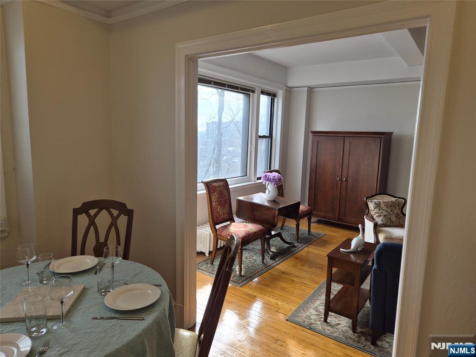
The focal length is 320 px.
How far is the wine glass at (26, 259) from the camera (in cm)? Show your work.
Opposite edges: (26, 243), (26, 285)
Real size ≈ 22.4 cm
Apparent size = 285 − 243 = 42 px
Depth = focal length × real size ÷ apparent size = 320 × 22.4 ÷ 42 = 170.7 cm
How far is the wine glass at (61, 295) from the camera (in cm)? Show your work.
Opposite edges: (61, 275), (61, 328)
Real size ≈ 23.0 cm
Apparent size = 328 − 275 = 53 px
Depth = focal length × real size ÷ apparent size = 320 × 23.0 ÷ 53 = 138.9 cm
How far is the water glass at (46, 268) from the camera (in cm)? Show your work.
Opposite edges: (45, 253), (46, 283)
Real size ≈ 16.7 cm
Apparent size = √((46 − 45)² + (283 − 253)²) = 30 px
Depth = focal length × real size ÷ apparent size = 320 × 16.7 ÷ 30 = 178.1 cm
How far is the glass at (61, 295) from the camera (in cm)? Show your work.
Opposite edges: (62, 275), (62, 328)
Real size ≈ 23.2 cm
Apparent size = 328 − 275 = 53 px
Depth = focal length × real size ÷ apparent size = 320 × 23.2 ÷ 53 = 140.1 cm
